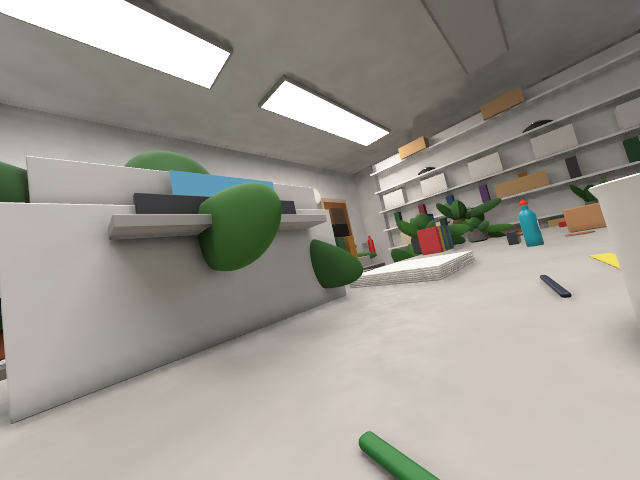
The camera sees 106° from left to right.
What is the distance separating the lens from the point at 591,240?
2.802ft

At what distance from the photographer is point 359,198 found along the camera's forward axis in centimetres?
696.1

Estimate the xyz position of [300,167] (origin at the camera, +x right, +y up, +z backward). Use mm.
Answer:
(-448, 1665, -5560)

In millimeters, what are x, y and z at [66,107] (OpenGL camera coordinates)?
(-2917, 1524, -2785)

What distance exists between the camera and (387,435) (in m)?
0.153

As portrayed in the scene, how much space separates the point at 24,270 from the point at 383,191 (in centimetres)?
524.0

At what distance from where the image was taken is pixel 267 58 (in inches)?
105.87

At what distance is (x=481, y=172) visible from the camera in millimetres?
3869

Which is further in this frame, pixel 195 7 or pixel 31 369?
pixel 195 7

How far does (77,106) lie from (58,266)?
12.477ft

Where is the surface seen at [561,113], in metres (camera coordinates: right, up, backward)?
(3.331, 1.745, -3.339)

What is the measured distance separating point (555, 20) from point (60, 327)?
16.636 ft

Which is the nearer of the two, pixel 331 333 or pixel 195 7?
pixel 331 333

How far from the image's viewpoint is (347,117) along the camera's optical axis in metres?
3.989

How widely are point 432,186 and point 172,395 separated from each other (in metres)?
4.818

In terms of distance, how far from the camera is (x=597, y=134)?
10.269 ft

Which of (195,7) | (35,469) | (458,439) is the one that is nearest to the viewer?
(458,439)

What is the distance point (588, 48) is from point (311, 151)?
4579mm

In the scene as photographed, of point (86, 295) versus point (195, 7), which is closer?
point (86, 295)

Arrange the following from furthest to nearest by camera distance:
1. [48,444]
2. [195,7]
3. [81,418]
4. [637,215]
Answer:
1. [195,7]
2. [81,418]
3. [48,444]
4. [637,215]

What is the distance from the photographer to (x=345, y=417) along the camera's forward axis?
179 mm

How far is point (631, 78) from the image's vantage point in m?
2.914

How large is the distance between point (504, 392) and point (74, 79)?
3.912m
